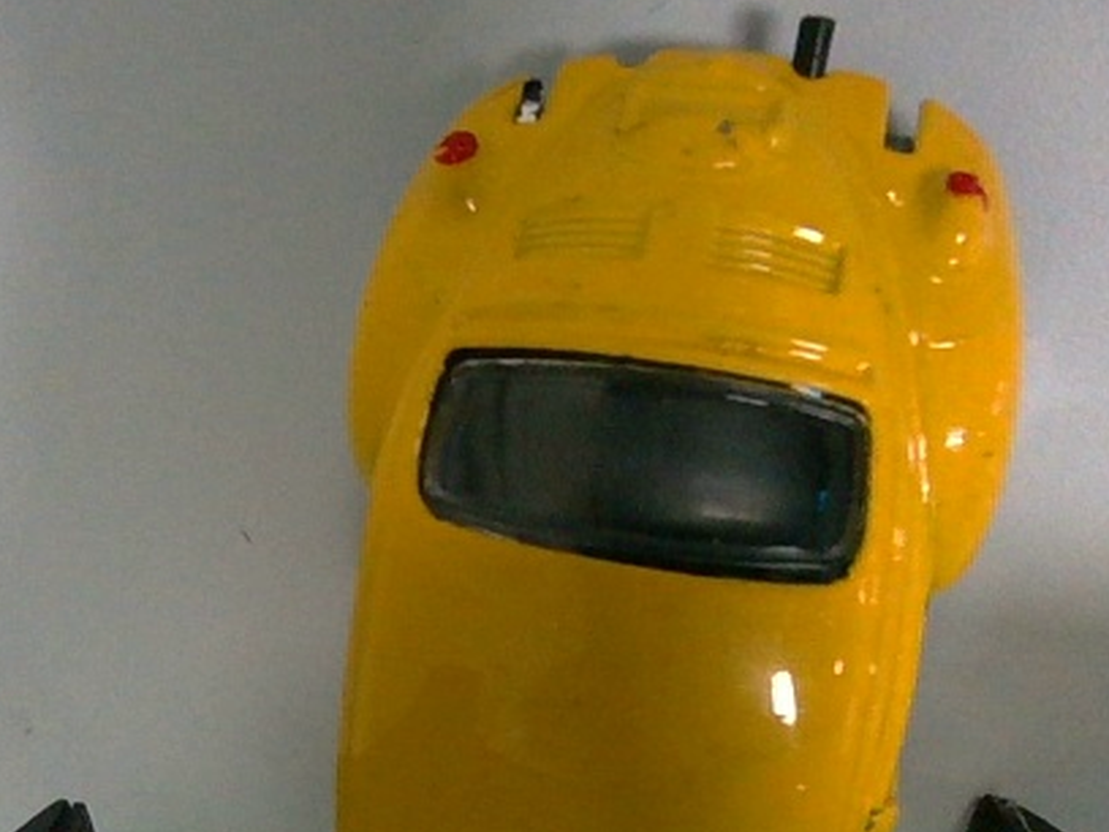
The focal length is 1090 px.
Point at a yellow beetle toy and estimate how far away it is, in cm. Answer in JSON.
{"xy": [686, 354], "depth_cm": 6.4}
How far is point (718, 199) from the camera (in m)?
0.07
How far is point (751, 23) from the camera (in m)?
0.08
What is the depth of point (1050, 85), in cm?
7.7
